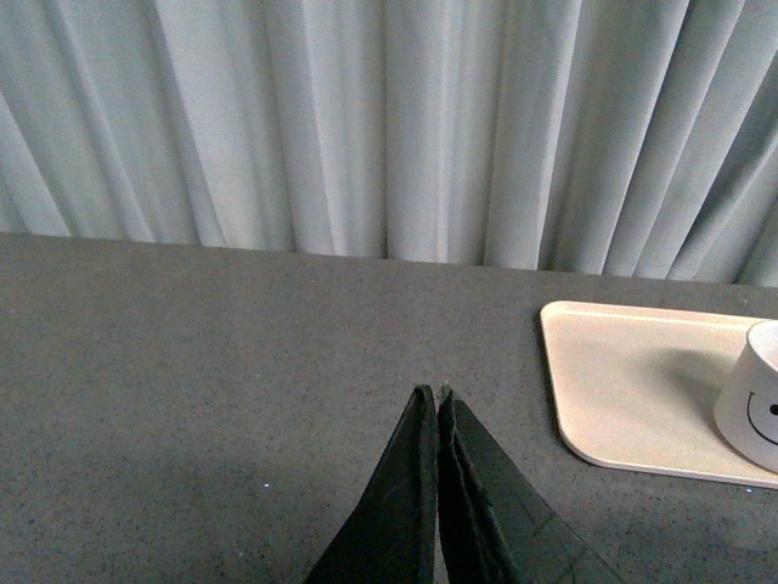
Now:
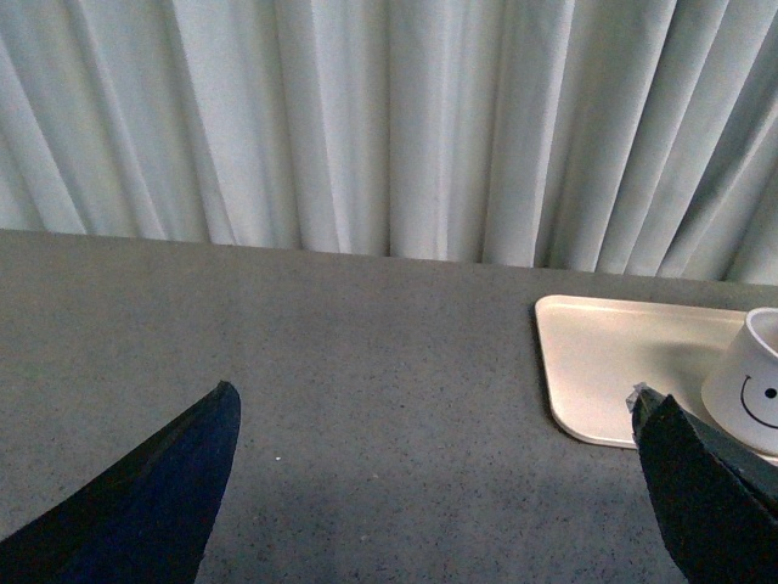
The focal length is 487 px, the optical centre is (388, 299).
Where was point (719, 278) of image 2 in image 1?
[732, 280]
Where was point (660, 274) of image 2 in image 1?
[671, 276]
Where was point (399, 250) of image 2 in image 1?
[396, 249]
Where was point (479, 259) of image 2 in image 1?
[481, 259]
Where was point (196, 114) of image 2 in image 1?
[181, 112]
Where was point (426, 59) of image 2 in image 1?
[424, 51]
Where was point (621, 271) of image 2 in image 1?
[630, 274]
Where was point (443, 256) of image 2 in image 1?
[443, 256]
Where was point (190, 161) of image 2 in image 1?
[177, 160]
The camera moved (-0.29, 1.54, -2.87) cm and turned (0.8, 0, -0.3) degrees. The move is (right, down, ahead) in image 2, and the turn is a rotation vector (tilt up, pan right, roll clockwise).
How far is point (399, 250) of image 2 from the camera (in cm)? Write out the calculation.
In image 1: (396, 249)
Lens distortion: small
With the camera's turn undone = (396, 249) rotated by (-0.8, 0, 0.3) degrees = (396, 256)
Shift in y = 256 − 250 = 6 px, too small to triangulate
Estimated depth ≈ 69.0 cm
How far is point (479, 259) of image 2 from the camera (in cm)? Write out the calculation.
In image 1: (481, 259)
Lens distortion: small
With the camera's turn undone = (481, 259) rotated by (-0.8, 0, 0.3) degrees = (481, 266)
Shift in y = 266 − 259 = 7 px, too small to triangulate
Estimated depth ≈ 70.3 cm
